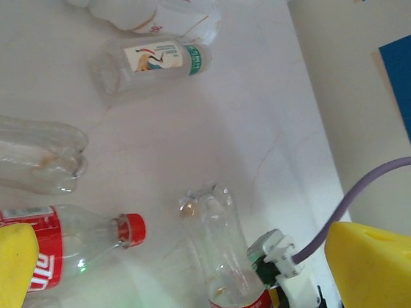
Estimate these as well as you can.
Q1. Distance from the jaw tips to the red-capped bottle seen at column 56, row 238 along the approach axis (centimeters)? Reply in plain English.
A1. Close to 8.6 cm.

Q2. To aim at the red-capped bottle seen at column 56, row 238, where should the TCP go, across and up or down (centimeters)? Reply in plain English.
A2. Slide 8.9 cm to the left and 9.0 cm down.

